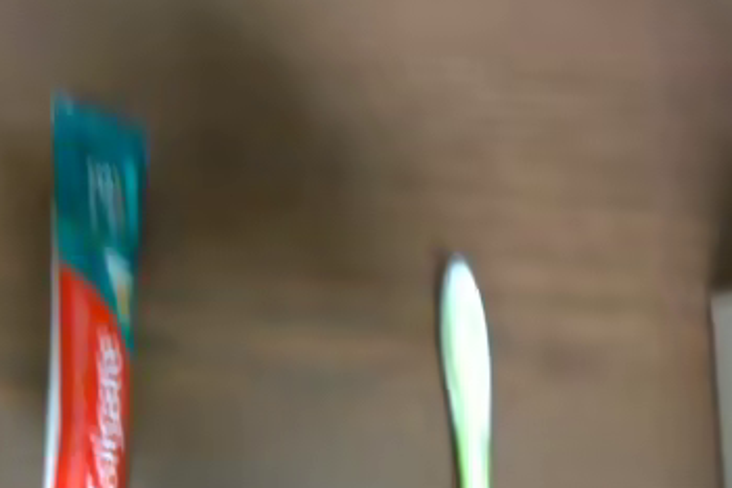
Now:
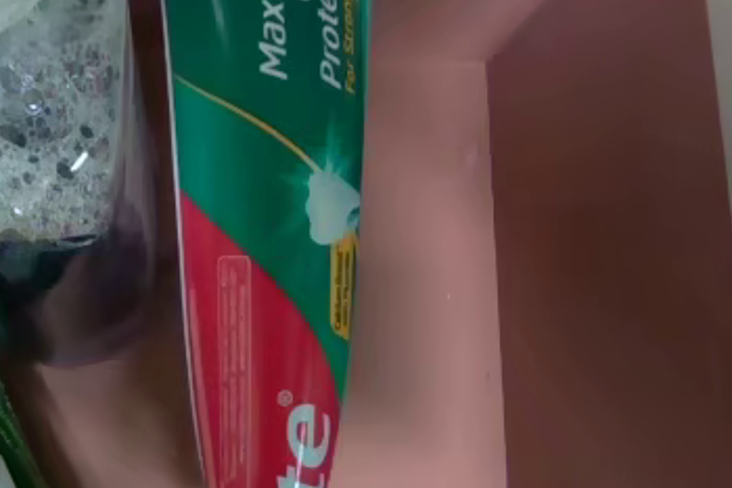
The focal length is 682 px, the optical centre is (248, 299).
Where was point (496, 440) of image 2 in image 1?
out of view
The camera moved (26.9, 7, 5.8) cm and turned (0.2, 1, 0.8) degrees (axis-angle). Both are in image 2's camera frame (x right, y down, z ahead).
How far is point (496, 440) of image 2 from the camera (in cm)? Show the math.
Same point in image 1: out of view, so can't triangulate
Depth by eye ≈ 17.2 cm
